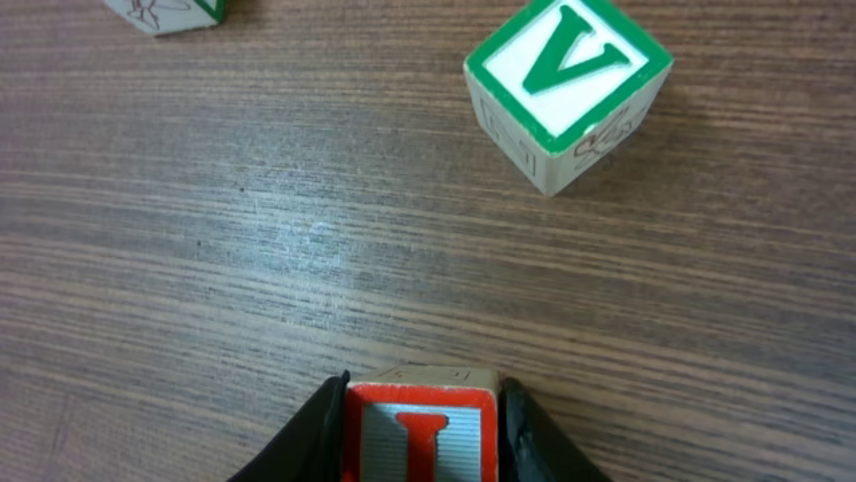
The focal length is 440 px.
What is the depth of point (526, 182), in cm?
11.4
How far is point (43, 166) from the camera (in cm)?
16.0
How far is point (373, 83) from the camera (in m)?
0.131
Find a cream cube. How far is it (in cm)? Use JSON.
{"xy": [566, 72], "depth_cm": 8.6}
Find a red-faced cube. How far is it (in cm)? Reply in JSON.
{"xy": [420, 409], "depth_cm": 7.7}
